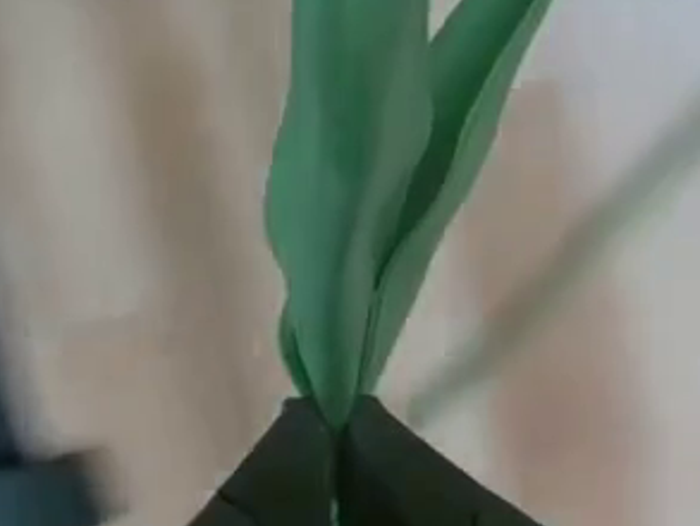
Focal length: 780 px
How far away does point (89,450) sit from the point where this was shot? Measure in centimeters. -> Close to 23.9 centimeters.
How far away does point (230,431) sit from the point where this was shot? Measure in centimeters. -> Close to 23.4 centimeters.
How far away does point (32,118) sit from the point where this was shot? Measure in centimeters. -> Close to 22.3 centimeters.
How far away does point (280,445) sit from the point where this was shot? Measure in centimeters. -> Close to 8.7 centimeters.
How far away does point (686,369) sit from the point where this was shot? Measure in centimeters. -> Close to 21.8 centimeters.
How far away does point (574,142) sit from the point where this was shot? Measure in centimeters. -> Close to 21.1 centimeters.
